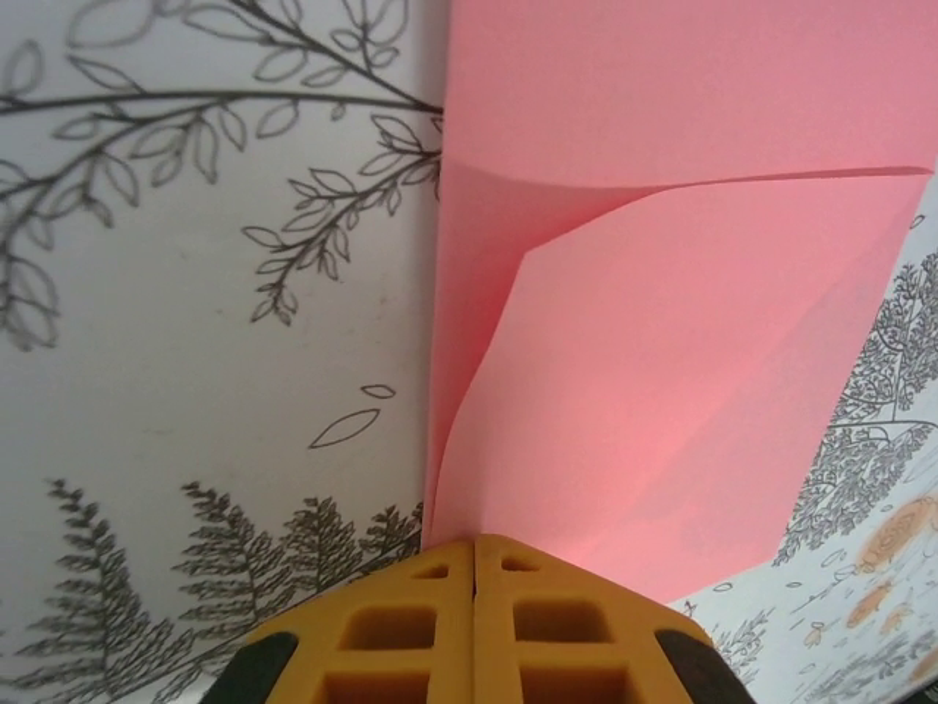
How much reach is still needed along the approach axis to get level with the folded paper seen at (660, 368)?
1.4cm from the fingertips.
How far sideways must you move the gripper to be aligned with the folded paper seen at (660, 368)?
My estimate is 3.0cm right.
